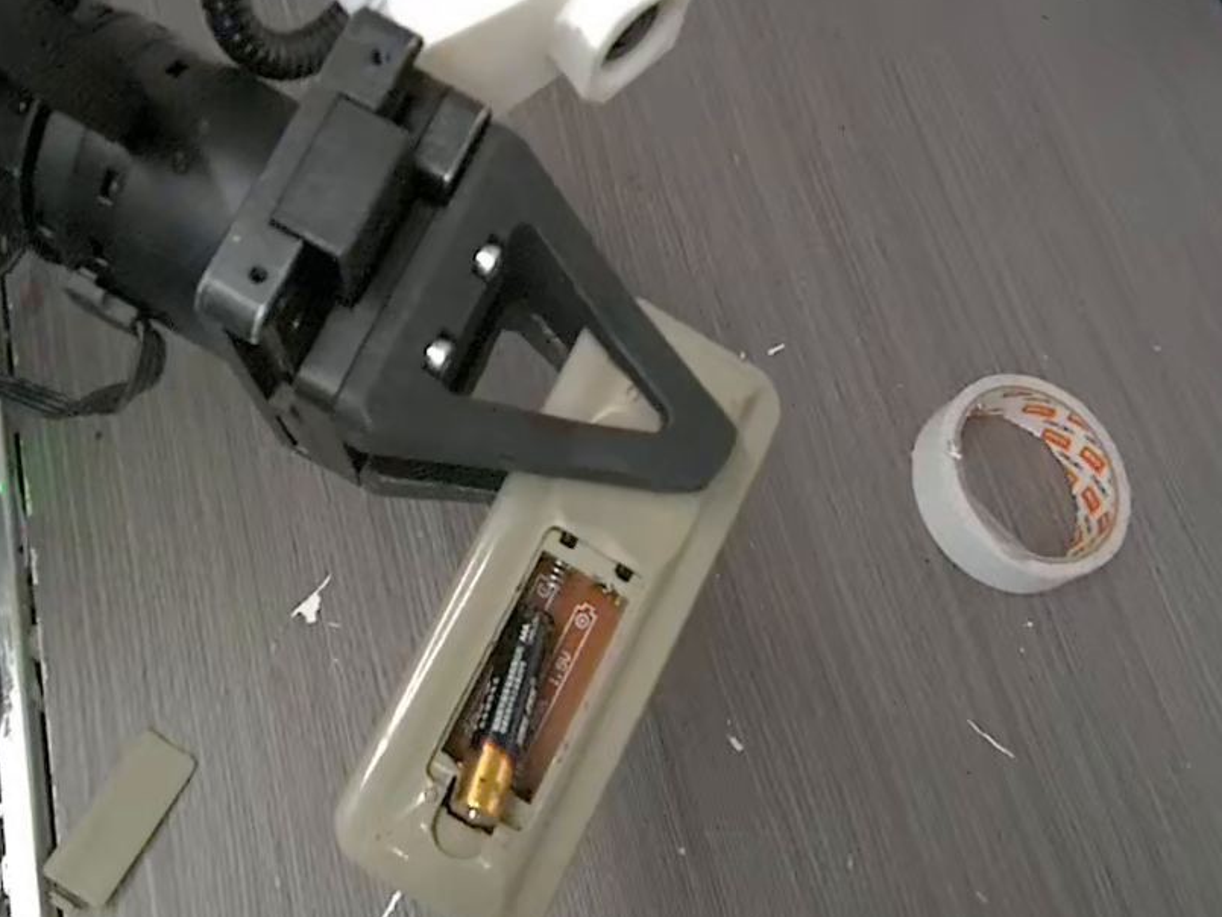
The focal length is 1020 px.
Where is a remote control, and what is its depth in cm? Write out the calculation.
Location: (635, 674)
Opposite edges: (462, 568), (662, 673)
Size in pixels = sqrt((662 - 462)**2 + (673 - 568)**2) = 226 px
Real size ~ 4.8 cm
Depth = focal length * real size / size in pixels = 1020 * 4.8 / 226 = 21.7 cm
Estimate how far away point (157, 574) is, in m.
0.40
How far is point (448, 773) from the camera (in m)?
0.21
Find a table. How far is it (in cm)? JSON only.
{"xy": [1148, 864], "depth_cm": 43.4}
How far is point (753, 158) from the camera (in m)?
0.52
